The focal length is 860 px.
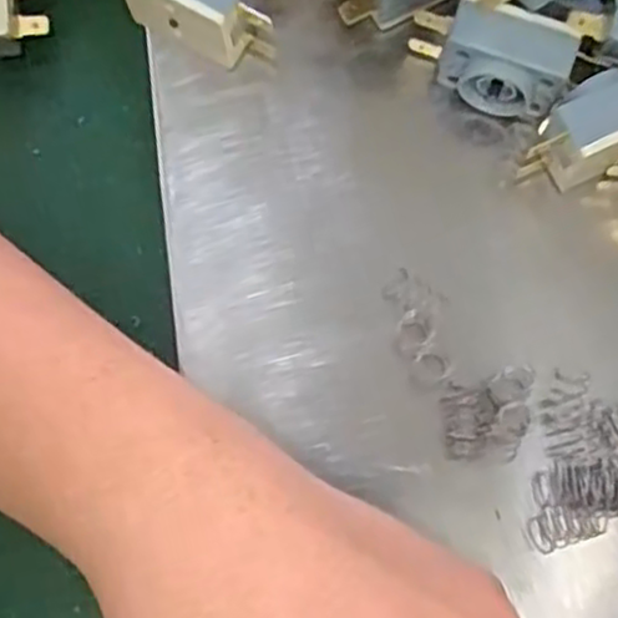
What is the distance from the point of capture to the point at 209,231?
0.261m

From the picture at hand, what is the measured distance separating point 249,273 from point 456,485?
0.086 meters

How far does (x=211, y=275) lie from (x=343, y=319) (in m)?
0.042

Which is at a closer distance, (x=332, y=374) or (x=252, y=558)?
(x=252, y=558)

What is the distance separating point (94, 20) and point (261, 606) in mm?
205

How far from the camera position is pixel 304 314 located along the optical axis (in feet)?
0.831

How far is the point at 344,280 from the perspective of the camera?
25.4cm

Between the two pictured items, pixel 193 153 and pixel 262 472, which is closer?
pixel 262 472

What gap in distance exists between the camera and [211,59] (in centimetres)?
27.4

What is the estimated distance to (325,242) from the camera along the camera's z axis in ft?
0.848

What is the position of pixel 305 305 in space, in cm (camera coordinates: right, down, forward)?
(-0.1, -0.1, 25.4)

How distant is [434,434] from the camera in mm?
243

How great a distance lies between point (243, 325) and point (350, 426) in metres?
0.043

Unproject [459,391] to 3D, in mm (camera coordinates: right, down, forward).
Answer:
(42, 23, 238)

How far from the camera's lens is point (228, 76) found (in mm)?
271

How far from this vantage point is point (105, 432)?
0.198m

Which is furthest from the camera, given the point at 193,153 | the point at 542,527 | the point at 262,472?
the point at 193,153

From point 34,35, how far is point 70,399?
14.8cm

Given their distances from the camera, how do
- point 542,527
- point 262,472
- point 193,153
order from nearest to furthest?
point 262,472 < point 542,527 < point 193,153

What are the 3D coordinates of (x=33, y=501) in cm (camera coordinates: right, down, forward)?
(-6.2, 4.4, 19.7)

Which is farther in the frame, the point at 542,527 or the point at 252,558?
the point at 542,527

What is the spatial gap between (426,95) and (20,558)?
18.9 centimetres

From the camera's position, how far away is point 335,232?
0.259 metres
